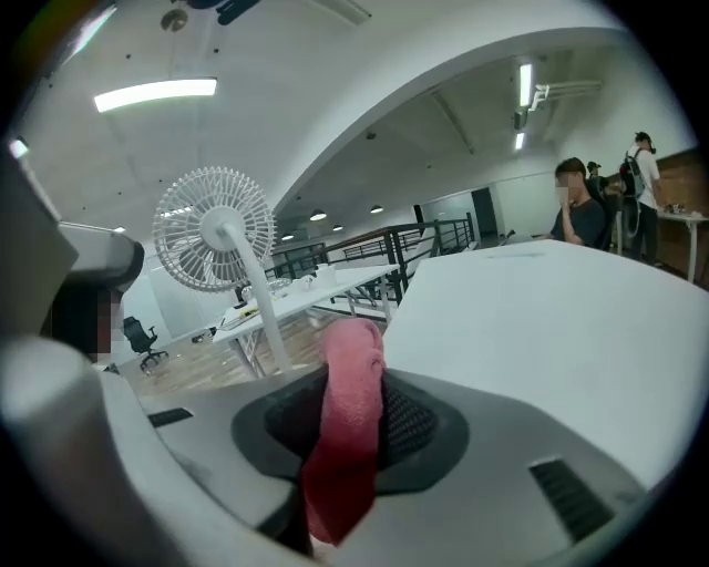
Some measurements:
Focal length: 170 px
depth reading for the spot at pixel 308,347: 1.65 m
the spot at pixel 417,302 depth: 0.31 m
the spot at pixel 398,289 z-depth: 1.64 m
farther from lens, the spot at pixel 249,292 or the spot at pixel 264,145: the spot at pixel 264,145
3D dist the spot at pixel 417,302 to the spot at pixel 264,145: 3.97 m
